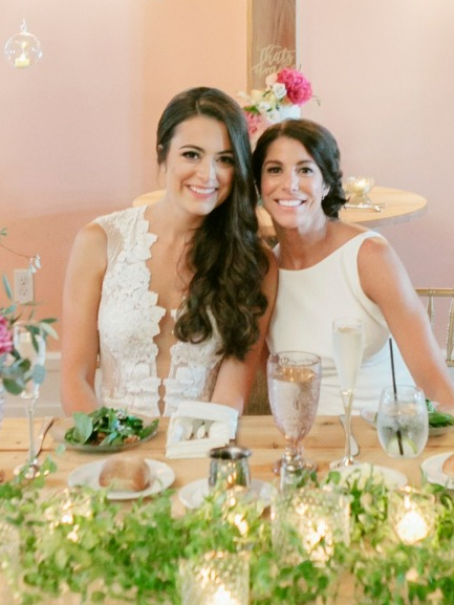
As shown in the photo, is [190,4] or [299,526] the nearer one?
[299,526]

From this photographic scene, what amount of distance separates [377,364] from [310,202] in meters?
0.43

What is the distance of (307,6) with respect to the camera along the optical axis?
15.0 ft

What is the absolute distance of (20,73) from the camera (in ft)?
15.1

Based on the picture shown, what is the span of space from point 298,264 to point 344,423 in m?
0.77

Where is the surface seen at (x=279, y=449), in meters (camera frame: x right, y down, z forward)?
(0.09, 0.24, 1.96)

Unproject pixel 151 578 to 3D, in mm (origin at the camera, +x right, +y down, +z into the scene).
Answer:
(-86, 313, 1369)

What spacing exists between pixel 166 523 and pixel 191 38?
11.0 feet

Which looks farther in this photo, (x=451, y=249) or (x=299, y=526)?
(x=451, y=249)

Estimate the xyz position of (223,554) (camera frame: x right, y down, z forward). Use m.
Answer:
(0.00, 0.27, 1.30)

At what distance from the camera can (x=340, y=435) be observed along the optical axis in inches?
80.3

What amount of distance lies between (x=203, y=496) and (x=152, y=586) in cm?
30

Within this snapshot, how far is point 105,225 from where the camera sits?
9.14 feet

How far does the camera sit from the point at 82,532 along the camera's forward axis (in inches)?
57.3

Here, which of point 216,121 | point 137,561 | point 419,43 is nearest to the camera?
point 137,561

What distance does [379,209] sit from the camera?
3868 millimetres

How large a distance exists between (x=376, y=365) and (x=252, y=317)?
343 millimetres

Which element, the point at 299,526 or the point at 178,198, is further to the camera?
the point at 178,198

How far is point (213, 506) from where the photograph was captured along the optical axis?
1502mm

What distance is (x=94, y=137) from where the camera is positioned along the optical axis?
15.2 feet

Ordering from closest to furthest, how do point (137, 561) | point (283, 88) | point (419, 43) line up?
point (137, 561), point (283, 88), point (419, 43)

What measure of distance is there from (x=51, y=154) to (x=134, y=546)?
334cm

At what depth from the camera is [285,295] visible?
2.72 meters
